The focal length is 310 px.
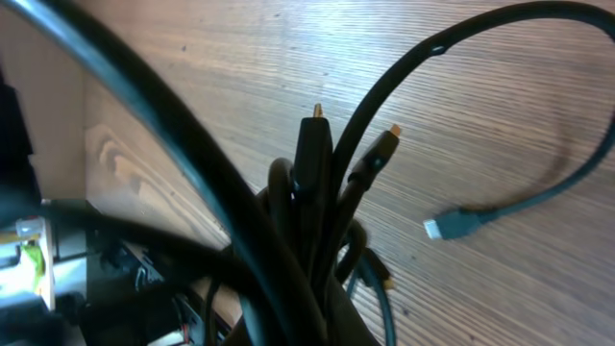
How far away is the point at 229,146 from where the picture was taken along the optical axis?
1.353 ft

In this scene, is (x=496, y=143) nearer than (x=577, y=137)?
No

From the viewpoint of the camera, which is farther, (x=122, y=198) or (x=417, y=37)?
(x=122, y=198)

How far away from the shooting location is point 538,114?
200 mm

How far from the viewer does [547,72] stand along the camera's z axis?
19.5 centimetres

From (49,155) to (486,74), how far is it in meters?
0.930

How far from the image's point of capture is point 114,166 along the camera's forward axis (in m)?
0.684

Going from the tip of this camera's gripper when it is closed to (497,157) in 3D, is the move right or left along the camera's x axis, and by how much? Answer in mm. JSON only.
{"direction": "right", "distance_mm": 136}

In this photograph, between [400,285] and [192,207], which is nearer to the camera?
[400,285]

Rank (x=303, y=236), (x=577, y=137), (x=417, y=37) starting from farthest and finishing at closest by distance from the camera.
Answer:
(x=417, y=37), (x=577, y=137), (x=303, y=236)

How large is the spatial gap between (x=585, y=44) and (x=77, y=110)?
942 mm

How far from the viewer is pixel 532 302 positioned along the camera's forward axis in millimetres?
213

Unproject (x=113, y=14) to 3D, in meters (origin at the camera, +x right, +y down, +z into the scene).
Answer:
(-0.373, -0.308, 0.604)

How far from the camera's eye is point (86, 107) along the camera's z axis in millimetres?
760

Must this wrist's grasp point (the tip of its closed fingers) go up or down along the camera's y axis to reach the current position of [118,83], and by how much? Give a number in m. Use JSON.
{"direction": "up", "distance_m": 0.049}

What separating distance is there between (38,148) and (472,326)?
934 millimetres

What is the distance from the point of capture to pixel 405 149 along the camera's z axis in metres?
0.259

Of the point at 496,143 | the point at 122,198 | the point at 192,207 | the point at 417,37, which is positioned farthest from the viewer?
the point at 122,198

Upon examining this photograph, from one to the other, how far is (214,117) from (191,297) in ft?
0.949

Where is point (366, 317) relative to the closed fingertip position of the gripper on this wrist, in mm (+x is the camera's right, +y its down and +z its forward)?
(61, 106, 206)

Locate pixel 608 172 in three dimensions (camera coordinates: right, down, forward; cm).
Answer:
(18.0, 0.0, 18.3)

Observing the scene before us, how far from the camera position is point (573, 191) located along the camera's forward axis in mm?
194

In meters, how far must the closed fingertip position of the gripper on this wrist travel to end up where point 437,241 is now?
0.190

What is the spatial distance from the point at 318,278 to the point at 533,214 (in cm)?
19.9

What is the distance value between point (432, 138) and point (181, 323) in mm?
452

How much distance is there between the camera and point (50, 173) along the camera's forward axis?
30.45 inches

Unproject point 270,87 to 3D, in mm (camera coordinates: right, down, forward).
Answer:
(-38, -95, 352)
